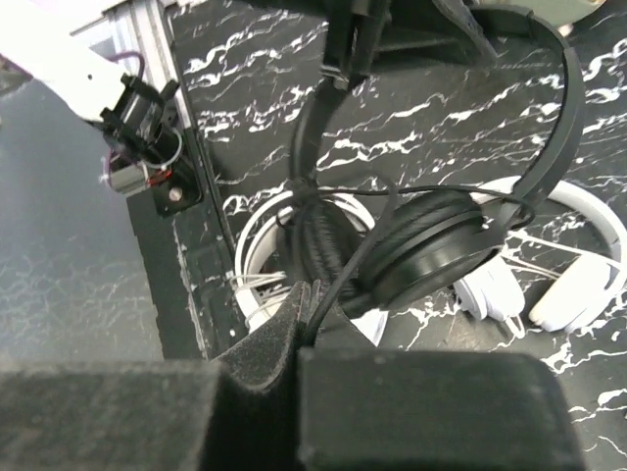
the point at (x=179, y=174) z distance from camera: 0.61 meters.
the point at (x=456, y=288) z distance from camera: 0.47 meters.
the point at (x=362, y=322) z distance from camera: 0.41 meters.
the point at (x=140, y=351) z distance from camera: 0.56 meters.
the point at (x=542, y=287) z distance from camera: 0.47 meters.
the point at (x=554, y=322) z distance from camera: 0.41 meters.
